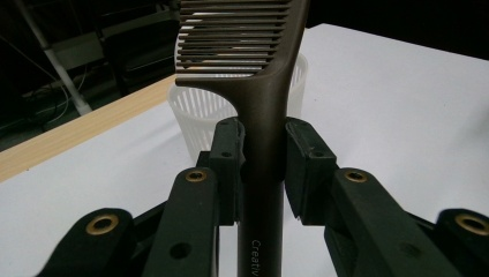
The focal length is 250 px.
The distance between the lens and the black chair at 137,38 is 116.1 cm.
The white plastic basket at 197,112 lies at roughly 26.3 cm from the camera.
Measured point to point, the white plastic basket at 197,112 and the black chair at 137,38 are 109.6 cm apart.
